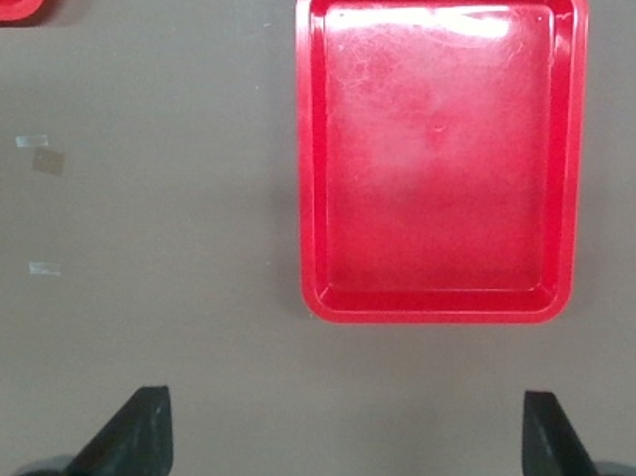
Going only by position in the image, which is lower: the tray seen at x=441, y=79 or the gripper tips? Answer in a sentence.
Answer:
The gripper tips are lower in the image.
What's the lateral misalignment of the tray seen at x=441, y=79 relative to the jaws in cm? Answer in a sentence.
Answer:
Lining my fingers up with the tray seen at x=441, y=79 takes a sideways move of 6.2 cm to the right.
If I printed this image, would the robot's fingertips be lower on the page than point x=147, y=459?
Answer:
No.
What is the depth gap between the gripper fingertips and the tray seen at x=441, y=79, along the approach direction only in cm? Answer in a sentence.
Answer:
The fingertips would draw level with the tray seen at x=441, y=79 after a forward move of 42.5 cm.
